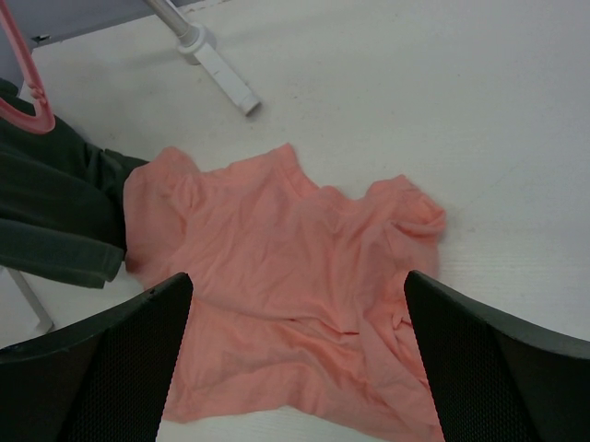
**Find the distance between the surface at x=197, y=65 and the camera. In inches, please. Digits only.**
22.6

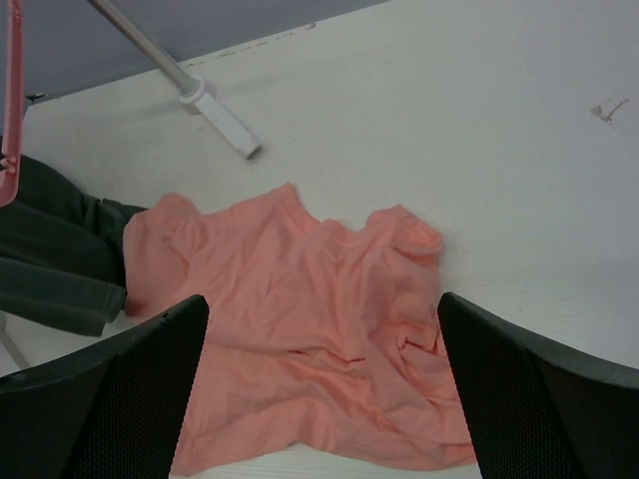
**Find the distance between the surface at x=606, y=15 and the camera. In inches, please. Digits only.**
17.7

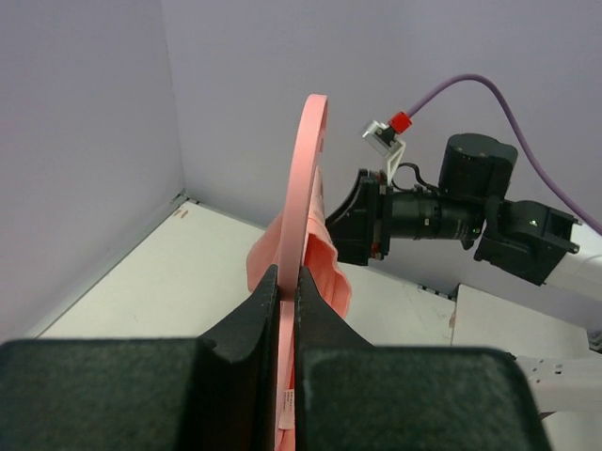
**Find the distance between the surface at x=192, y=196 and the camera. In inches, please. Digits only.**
39.4

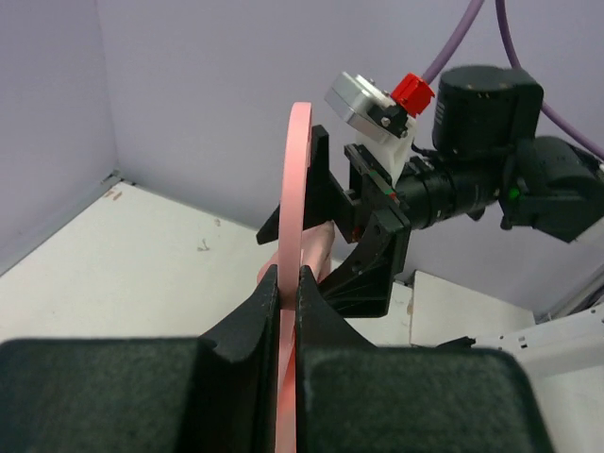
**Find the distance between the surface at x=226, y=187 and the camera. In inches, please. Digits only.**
32.4

